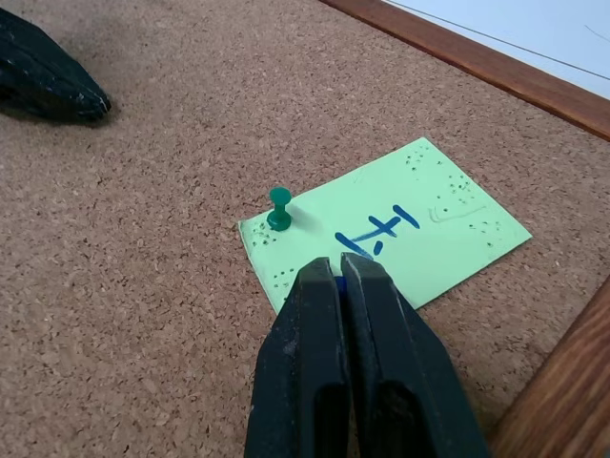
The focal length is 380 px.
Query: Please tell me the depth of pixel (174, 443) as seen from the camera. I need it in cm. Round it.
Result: 9 centimetres
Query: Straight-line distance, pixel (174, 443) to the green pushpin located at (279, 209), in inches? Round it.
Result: 3 inches
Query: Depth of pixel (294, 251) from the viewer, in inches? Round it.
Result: 5 inches
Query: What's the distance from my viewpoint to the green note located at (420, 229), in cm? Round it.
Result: 12 centimetres
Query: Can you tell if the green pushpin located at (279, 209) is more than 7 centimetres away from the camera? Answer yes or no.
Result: yes
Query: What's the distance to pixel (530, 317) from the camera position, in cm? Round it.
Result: 10 centimetres
